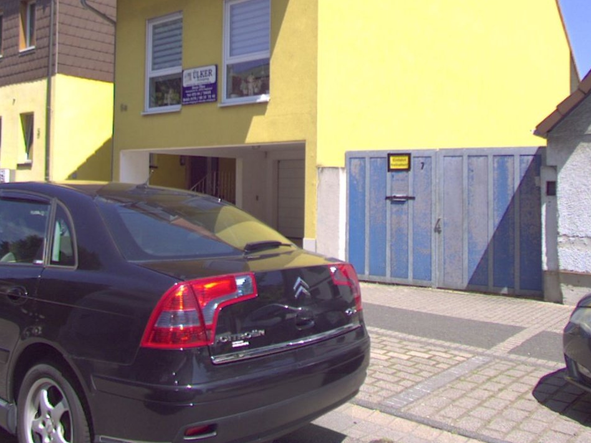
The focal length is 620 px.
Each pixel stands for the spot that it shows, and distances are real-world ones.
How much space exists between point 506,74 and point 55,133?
11.8 metres

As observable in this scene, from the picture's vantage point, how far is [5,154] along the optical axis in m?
16.5

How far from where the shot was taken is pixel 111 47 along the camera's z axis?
16.1m

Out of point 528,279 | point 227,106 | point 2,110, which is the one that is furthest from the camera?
point 2,110

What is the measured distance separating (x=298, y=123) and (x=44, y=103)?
8221 millimetres

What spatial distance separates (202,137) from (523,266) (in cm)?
602

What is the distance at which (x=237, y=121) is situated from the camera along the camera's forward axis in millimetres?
11094

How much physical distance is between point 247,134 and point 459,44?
619 cm

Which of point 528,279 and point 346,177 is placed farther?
point 346,177

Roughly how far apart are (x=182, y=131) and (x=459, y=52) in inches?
264

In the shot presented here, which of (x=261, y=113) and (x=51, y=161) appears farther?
(x=51, y=161)

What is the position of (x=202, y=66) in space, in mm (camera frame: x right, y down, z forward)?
(-1778, -2889, 11639)

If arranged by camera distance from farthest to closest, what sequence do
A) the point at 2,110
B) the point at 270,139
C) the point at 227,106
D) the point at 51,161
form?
the point at 2,110 → the point at 51,161 → the point at 227,106 → the point at 270,139

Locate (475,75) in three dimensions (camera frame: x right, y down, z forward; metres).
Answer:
(4.30, -3.43, 15.02)

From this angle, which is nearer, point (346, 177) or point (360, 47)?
point (346, 177)

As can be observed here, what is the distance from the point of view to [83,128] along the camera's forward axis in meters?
15.6

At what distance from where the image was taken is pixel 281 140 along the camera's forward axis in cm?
1051

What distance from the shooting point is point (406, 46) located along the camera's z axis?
12.3m

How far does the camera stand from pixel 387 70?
11759 millimetres

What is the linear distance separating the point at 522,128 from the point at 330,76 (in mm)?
9273

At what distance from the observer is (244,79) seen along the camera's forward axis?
1177 centimetres

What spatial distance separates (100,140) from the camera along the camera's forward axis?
16022 millimetres

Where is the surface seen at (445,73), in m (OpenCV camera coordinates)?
(3.29, -3.19, 13.75)
